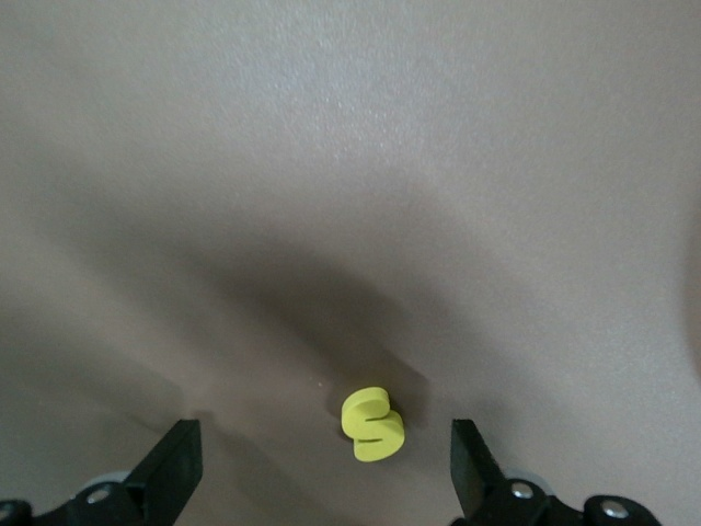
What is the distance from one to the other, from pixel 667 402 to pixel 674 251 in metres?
0.060

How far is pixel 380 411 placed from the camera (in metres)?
0.151

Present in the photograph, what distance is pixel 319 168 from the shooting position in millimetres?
140

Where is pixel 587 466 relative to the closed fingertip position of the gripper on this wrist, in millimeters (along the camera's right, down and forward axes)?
(103, 17, 3)

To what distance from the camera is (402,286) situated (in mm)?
149

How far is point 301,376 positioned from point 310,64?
106 millimetres

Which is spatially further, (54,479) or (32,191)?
(54,479)

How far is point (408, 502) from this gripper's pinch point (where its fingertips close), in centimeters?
4.5

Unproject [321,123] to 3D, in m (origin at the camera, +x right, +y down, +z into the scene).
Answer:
(-0.010, -0.047, 0.137)

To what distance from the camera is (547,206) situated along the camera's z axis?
145 mm

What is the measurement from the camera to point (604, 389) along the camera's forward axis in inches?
6.32

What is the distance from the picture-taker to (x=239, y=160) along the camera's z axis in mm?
138

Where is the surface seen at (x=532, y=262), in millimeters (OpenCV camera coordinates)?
(63, -2, 149)

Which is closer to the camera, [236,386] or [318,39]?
[318,39]

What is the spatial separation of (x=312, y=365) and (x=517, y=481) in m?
0.076

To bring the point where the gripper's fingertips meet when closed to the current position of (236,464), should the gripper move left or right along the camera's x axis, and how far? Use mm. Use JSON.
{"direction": "left", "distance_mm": 35}

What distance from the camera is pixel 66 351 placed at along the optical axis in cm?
15.0

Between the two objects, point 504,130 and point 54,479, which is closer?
point 504,130

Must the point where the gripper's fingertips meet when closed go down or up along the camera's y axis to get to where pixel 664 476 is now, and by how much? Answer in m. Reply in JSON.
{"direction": "down", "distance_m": 0.021}

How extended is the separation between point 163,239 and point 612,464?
7.50 inches

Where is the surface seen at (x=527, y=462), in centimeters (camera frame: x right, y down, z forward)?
(6.8, 7.7, 16.6)

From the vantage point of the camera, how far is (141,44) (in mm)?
130

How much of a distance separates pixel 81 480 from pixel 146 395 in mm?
45

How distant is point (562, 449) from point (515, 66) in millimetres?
143

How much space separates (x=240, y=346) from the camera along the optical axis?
15.2 cm
